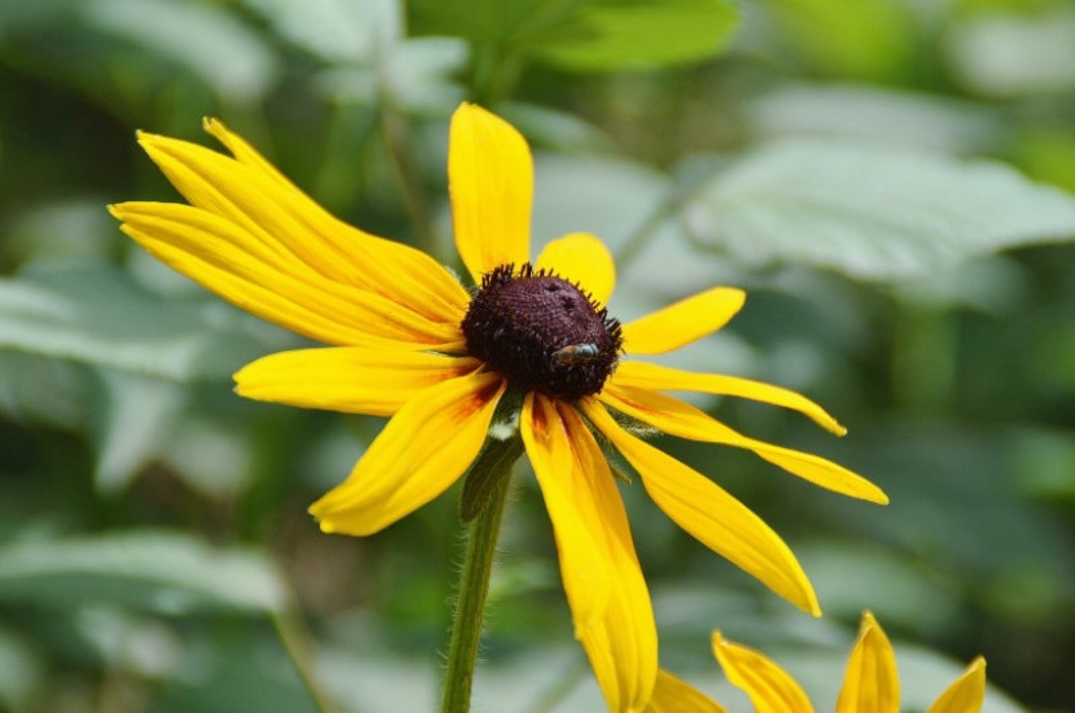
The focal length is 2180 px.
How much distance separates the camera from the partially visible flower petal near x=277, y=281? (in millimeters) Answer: 209 mm
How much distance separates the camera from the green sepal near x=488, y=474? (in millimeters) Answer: 208 mm
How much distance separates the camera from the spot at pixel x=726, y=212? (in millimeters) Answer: 300 mm
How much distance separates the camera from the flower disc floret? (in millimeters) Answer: 220 mm
